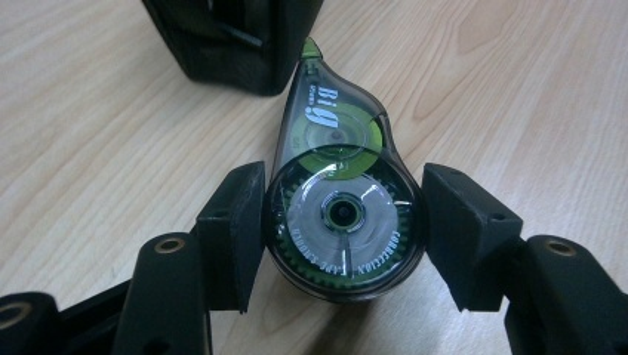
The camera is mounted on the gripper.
Which is at less depth: the correction tape dispenser seen at 336,193 or the pouch seen at 237,40?
[A] the correction tape dispenser [B] the pouch
=> A
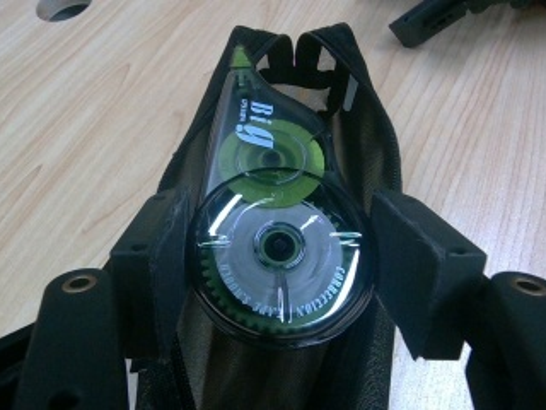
Which is at less depth: pixel 439,76 or pixel 543,231?
[A] pixel 439,76 [B] pixel 543,231
=> B
